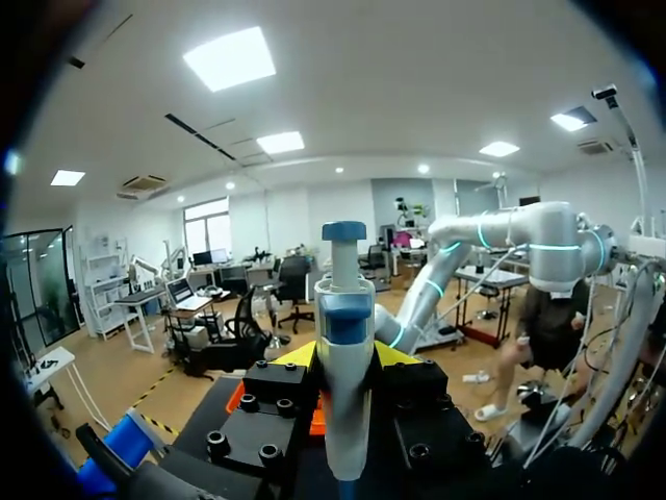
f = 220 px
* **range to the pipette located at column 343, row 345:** 8 centimeters
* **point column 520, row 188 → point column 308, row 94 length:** 644 centimeters
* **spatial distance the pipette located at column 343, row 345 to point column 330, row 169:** 450 centimeters
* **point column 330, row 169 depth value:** 417 centimeters
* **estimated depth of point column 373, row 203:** 527 centimeters
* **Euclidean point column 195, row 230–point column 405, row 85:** 602 centimeters
